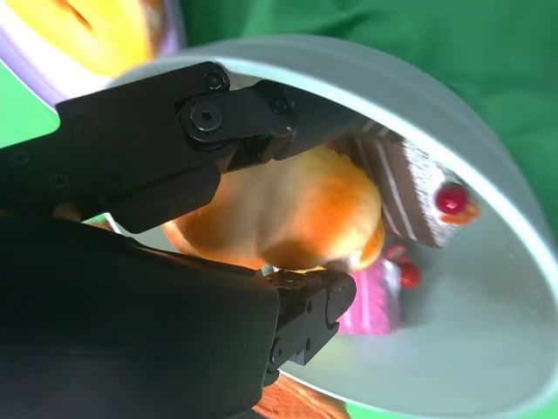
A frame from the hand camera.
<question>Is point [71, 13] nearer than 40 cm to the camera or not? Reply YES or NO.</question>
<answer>YES</answer>
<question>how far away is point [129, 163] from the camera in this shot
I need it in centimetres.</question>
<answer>6.8</answer>
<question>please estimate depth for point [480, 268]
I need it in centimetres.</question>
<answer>16.5</answer>
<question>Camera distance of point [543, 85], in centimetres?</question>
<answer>13.9</answer>
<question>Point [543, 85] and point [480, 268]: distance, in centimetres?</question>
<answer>8.5</answer>
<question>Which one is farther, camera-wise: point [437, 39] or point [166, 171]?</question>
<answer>point [437, 39]</answer>
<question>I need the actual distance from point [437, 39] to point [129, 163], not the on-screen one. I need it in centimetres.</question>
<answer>13.9</answer>
